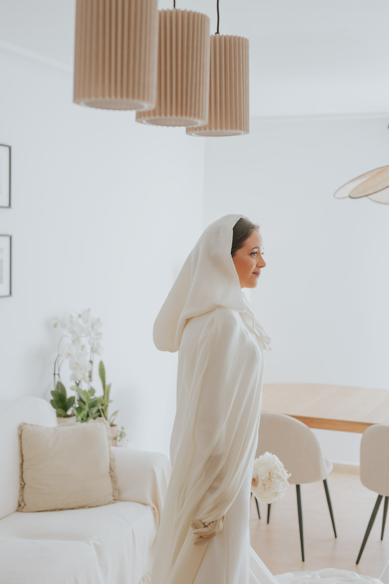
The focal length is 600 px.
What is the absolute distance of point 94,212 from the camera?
386cm

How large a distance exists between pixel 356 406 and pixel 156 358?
5.17ft

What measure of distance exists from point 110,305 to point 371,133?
267cm

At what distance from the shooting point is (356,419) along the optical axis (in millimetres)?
3389

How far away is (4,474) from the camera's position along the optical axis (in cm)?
274

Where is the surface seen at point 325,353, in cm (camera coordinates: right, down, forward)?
(113, 53, 514)

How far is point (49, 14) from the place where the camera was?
274 cm

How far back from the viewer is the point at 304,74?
12.4 feet

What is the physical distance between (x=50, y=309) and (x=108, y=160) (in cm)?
115

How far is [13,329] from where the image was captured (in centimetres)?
321

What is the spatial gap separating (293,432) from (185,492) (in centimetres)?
175

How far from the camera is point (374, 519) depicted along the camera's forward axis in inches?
133

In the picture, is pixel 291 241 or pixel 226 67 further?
pixel 291 241

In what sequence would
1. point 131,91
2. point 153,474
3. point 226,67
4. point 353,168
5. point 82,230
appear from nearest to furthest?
1. point 131,91
2. point 226,67
3. point 153,474
4. point 82,230
5. point 353,168

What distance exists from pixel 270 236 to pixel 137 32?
4336mm

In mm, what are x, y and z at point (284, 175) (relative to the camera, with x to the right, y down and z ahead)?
(795, -1032, 5285)

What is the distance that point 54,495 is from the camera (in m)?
2.83

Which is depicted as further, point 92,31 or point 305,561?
point 305,561

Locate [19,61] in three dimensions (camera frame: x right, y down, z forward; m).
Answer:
(-0.95, -1.25, 3.22)

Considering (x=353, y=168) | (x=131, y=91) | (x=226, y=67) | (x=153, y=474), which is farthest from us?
(x=353, y=168)

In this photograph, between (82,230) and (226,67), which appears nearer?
(226,67)

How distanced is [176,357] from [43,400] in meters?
1.76

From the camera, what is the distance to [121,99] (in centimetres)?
105
